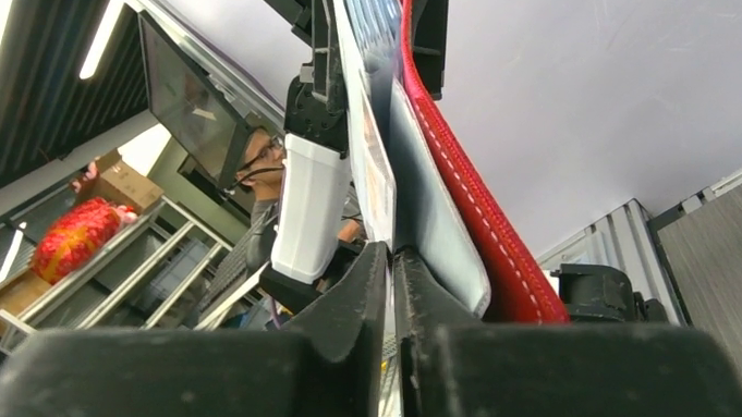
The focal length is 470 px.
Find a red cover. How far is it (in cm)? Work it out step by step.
Position in the image: (77, 234)
Opposite edges: (38, 274), (108, 204)
Size in pixels = sqrt((108 - 38)^2 + (274 - 204)^2) = 99 px
Actual size: about 68.1 cm
Distance from the camera = focal length * actual size / size in pixels = 470 * 68.1 / 99 = 323.3 cm
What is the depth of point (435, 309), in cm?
9.0
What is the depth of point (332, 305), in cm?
9.3
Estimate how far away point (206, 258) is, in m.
4.13
